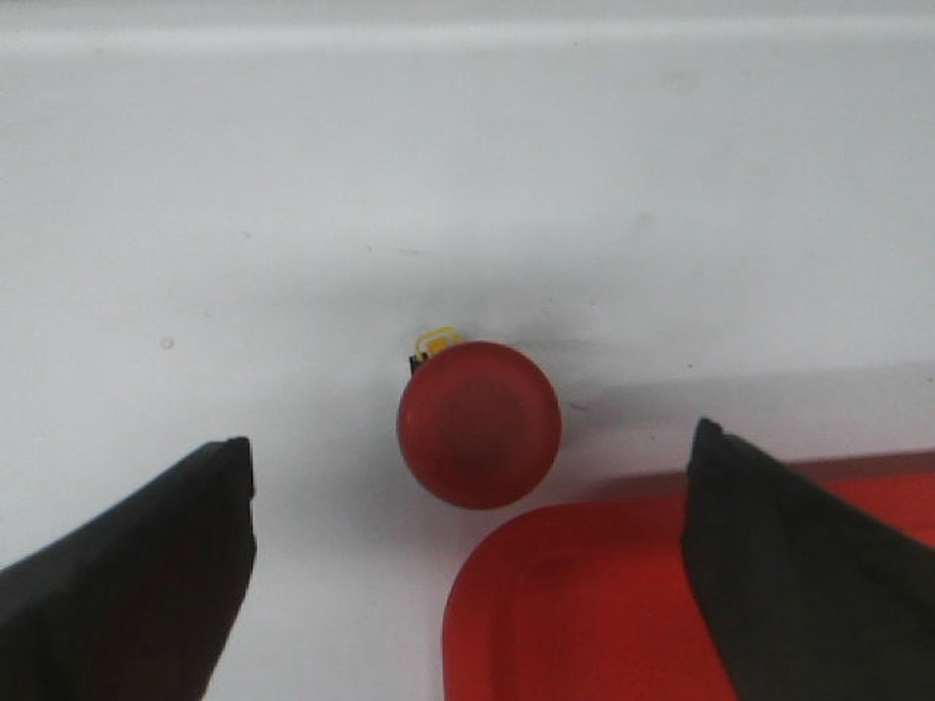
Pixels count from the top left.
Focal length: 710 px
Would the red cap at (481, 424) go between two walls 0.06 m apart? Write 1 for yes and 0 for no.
1
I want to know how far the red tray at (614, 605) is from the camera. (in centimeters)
About 24.1 cm
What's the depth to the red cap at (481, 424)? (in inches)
About 6.7 in
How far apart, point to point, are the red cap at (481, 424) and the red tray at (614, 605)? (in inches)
About 4.3 in
